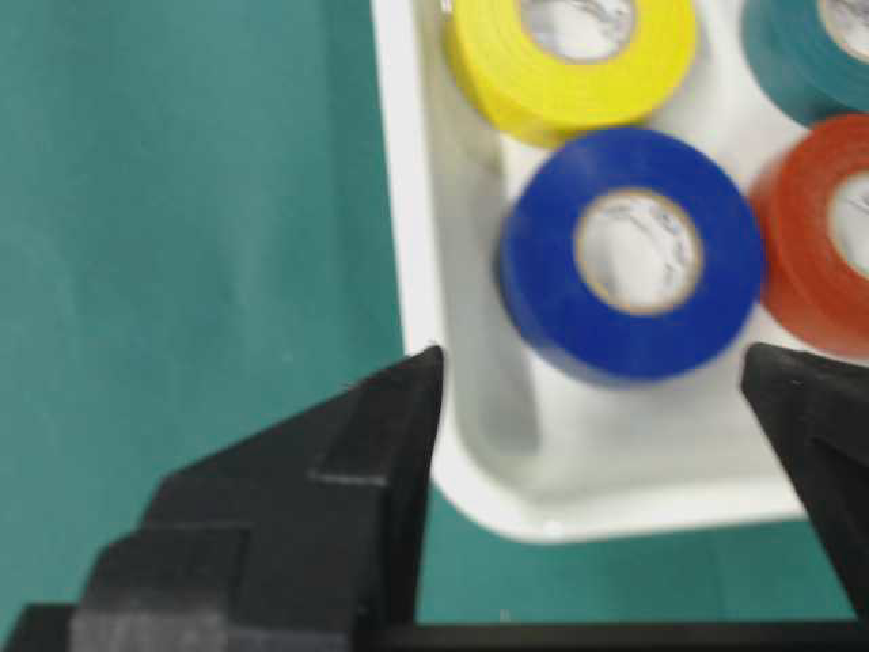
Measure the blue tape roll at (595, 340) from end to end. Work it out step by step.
True span ≈ 7.5 cm
Endpoints: (561, 366), (702, 155)
Span in the image = √((702 - 561)² + (366 - 155)²) = 254 px
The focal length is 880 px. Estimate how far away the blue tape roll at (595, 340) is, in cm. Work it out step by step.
Depth = focal length × true span / span in the image = 880 × 7.5 / 254 = 26.0 cm
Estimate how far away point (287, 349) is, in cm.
25.0
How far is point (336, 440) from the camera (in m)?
0.103
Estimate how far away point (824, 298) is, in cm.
25.2
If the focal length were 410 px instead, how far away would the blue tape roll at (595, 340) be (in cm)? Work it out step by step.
Depth = focal length × true span / span in the image = 410 × 7.5 / 254 = 12.1 cm
